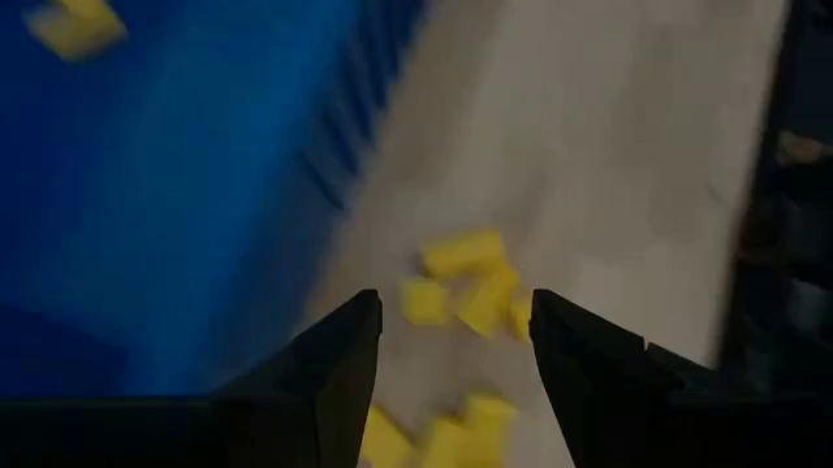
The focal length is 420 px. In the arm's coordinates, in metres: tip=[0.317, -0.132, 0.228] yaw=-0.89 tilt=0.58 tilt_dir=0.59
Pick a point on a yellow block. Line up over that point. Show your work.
Yellow block: at (470, 254)
Spot straight below the gripper: (418, 326)
Error right in the picture ≈ 0.039 m
Error up in the picture ≈ 0.052 m
Picture right, in the arm's axes = (cos(yaw), sin(yaw)) = (cos(-0.89), sin(-0.89)) = (0.629, -0.777)
Picture up, in the arm's axes = (-sin(yaw), cos(yaw)) = (0.777, 0.629)
Move = error right × picture right + error up × picture up = 0.039 × (0.629, -0.777) + 0.052 × (0.777, 0.629) = (0.065, 0.002) m
Target = tip + move = (0.317, -0.132) + (0.065, 0.002) = (0.382, -0.130) m
Length of the move = √(0.065² + 0.002²) = 0.065 m
Lined up already (within 0.02 m)? 0.065 ≥ 0.02, so no
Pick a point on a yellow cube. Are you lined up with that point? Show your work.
Yellow cube: at (447, 434)
Spot straight below the gripper: (418, 326)
Error right in the picture ≈ 0.019 m
Error up in the picture ≈ -0.076 m
Picture right, in the arm's axes = (cos(yaw), sin(yaw)) = (cos(-0.89), sin(-0.89)) = (0.629, -0.777)
Picture up, in the arm's axes = (-sin(yaw), cos(yaw)) = (0.777, 0.629)
Move = error right × picture right + error up × picture up = 0.019 × (0.629, -0.777) + (-0.076) × (0.777, 0.629) = (-0.047, -0.063) m
Target = tip + move = (0.317, -0.132) + (-0.047, -0.063) = (0.270, -0.195) m
Length of the move = √((-0.047)² + (-0.063)²) = 0.079 m
Lined up (within 0.02 m)? 0.079 ≥ 0.02, so no
